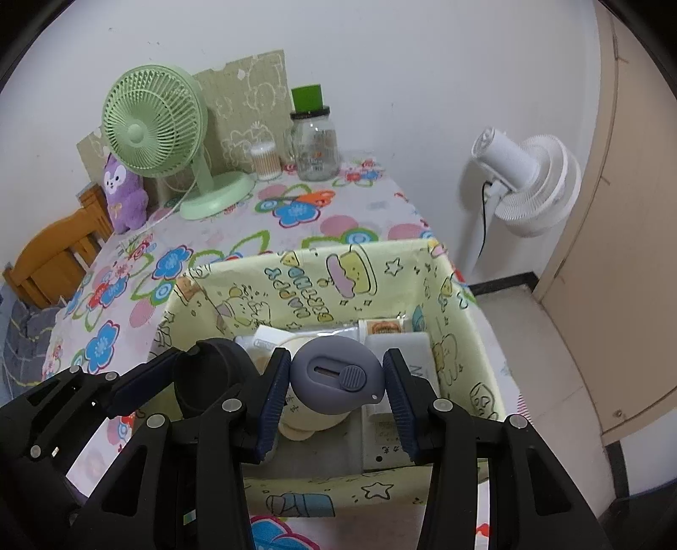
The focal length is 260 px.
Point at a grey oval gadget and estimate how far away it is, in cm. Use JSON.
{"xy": [337, 380], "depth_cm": 11.1}
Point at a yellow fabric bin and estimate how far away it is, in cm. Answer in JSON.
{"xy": [321, 287], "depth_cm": 19.2}
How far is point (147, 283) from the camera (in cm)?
33.2
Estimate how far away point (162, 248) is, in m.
0.39
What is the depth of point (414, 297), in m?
0.20
